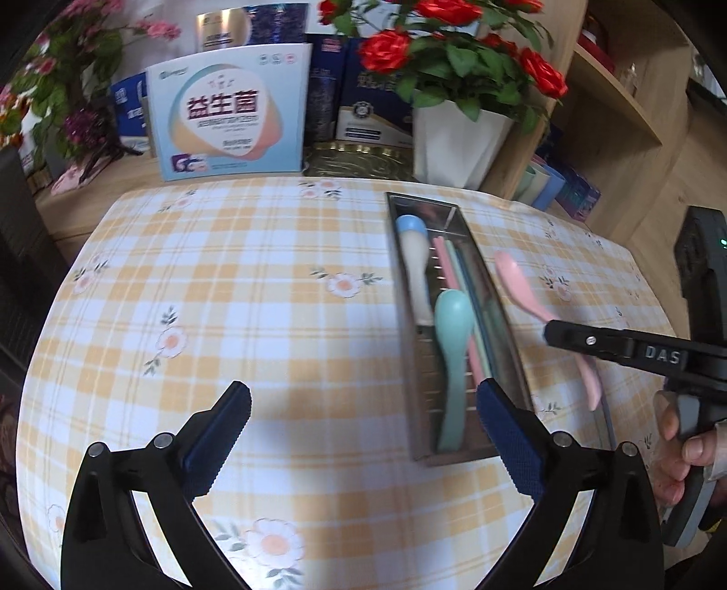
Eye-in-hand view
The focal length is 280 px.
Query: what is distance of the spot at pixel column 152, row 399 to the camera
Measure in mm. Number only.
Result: 164
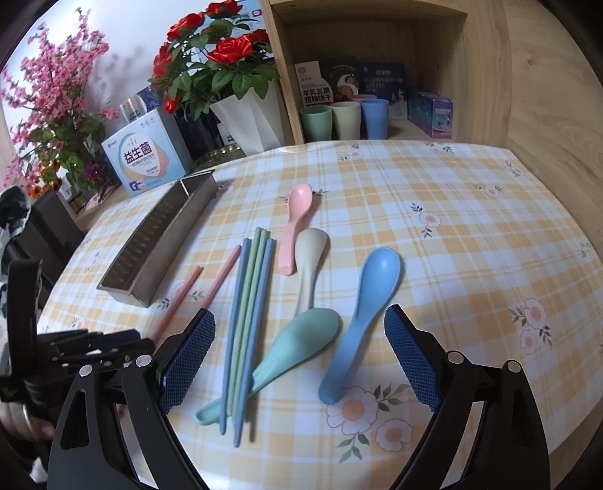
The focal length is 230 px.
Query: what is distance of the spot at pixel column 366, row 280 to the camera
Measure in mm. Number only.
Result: 204
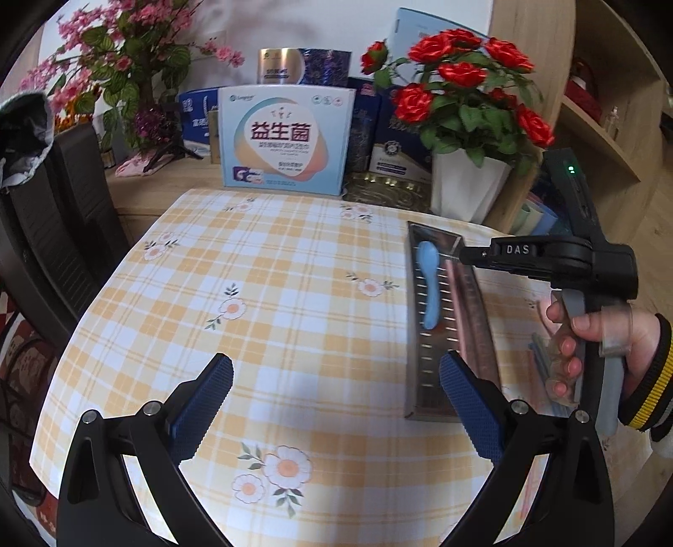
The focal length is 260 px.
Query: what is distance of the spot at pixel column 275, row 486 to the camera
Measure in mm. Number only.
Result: 155
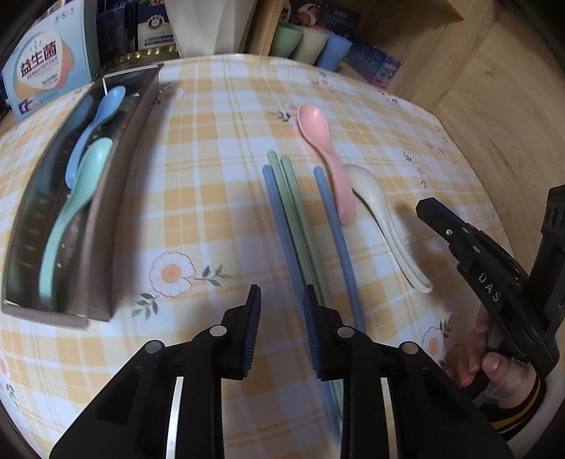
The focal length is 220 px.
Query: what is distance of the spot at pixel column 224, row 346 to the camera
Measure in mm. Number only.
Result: 63
